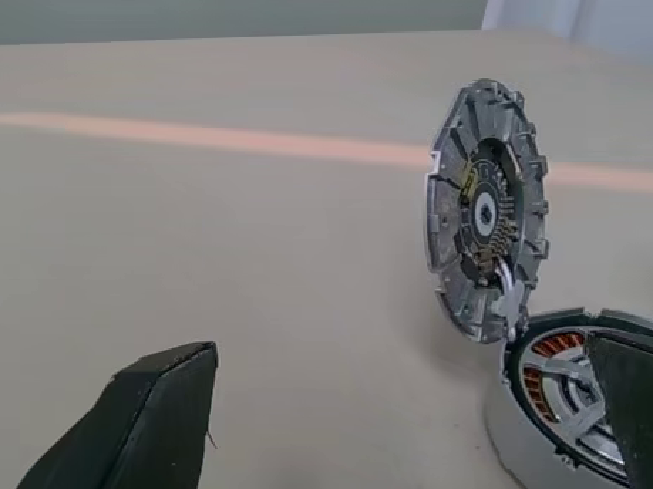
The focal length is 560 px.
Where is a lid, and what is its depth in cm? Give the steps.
Pixel: (485, 181)
Edges: (486, 80), (486, 341)
Size in pixels = 341 - 80 = 261 px
Real size ≈ 8.2 cm
Depth = focal length × real size / size in pixels = 560 × 8.2 / 261 = 17.6 cm
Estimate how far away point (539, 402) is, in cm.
17.6
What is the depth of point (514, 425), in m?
0.177
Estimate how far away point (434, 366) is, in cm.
21.6
